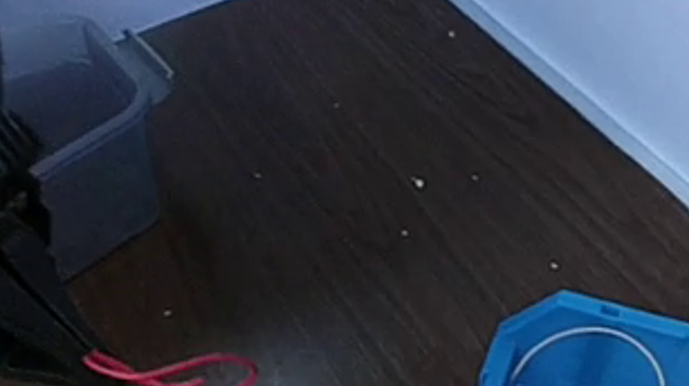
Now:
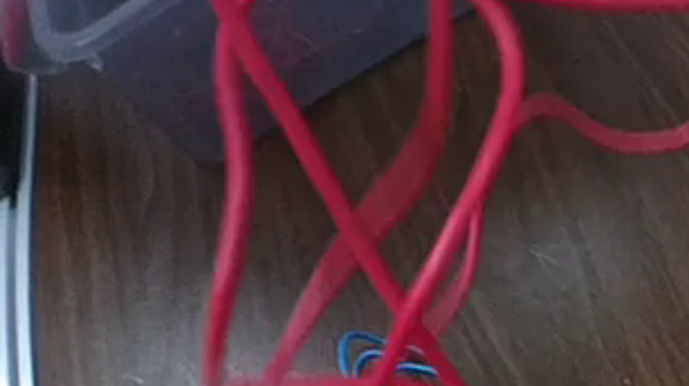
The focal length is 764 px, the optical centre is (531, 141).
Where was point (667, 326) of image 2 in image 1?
out of view
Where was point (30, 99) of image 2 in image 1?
out of view
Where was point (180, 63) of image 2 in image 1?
out of view
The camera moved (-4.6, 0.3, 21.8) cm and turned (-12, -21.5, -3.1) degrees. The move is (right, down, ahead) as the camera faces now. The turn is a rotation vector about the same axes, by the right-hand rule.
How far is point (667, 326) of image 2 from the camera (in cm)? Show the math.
Same point in image 1: out of view, so can't triangulate
Estimated depth ≈ 31.6 cm
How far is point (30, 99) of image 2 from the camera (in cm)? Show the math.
Same point in image 1: out of view, so can't triangulate
Estimated depth ≈ 46.5 cm
